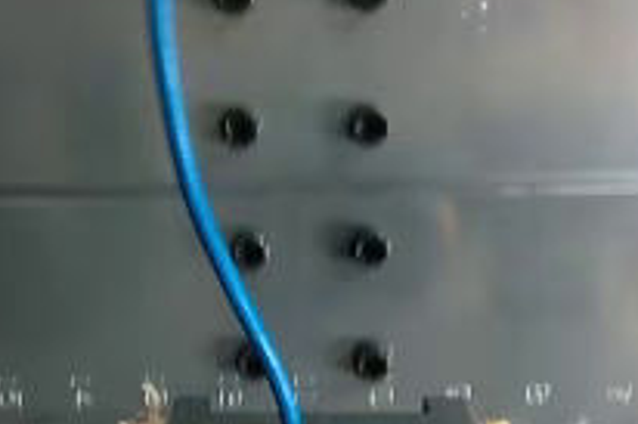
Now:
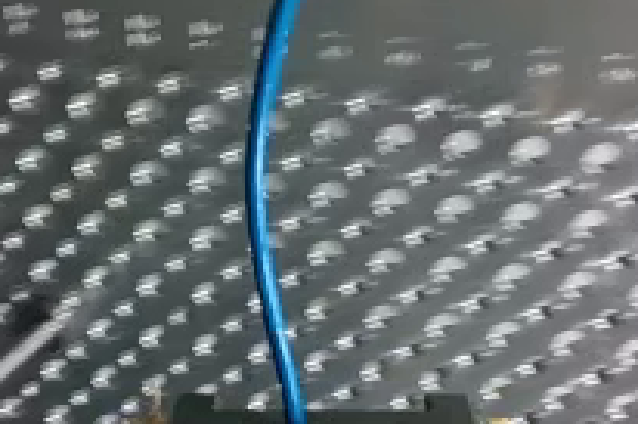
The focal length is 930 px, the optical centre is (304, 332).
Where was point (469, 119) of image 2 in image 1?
out of view
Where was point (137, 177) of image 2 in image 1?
out of view
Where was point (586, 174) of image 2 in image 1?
out of view
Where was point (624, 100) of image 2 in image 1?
out of view
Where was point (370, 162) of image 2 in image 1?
out of view
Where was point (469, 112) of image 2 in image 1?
out of view
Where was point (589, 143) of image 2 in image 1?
out of view
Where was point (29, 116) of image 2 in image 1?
out of view
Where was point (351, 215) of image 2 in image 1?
out of view
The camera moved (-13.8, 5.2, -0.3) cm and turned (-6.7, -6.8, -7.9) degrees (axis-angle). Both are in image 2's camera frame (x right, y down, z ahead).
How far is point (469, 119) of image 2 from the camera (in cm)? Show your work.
Same point in image 1: out of view, so can't triangulate
Depth ≈ 27.5 cm
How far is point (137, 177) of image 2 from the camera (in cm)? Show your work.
Same point in image 1: out of view, so can't triangulate
Depth ≈ 30.7 cm
